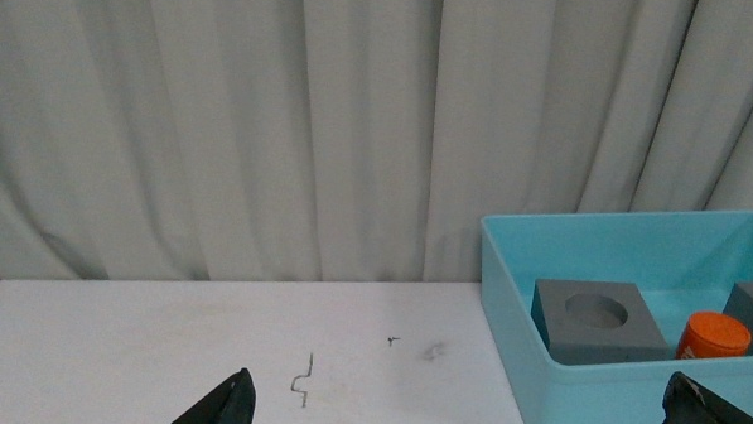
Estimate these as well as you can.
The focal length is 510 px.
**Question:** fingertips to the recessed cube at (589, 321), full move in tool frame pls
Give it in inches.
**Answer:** right: 5.8, down: 6.9, forward: 10.4

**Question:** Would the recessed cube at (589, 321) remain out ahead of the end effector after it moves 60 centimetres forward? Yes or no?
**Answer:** no

